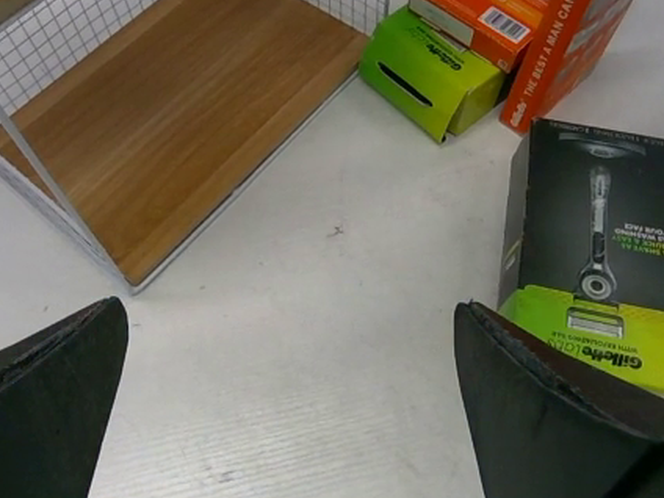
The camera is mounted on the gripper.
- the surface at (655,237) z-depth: 15.7 inches
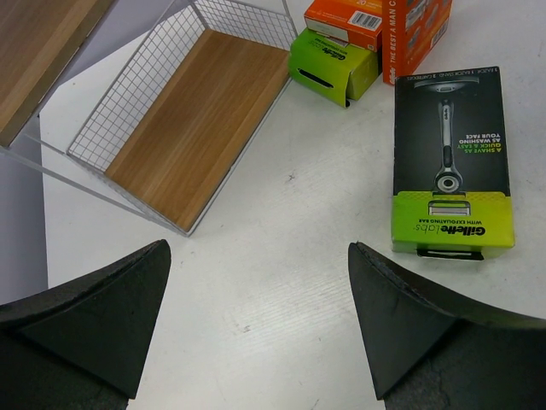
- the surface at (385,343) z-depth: 4.0 inches
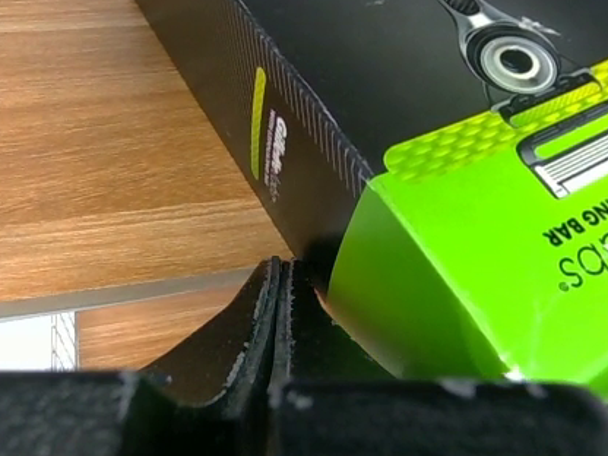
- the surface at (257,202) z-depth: 6.2 inches
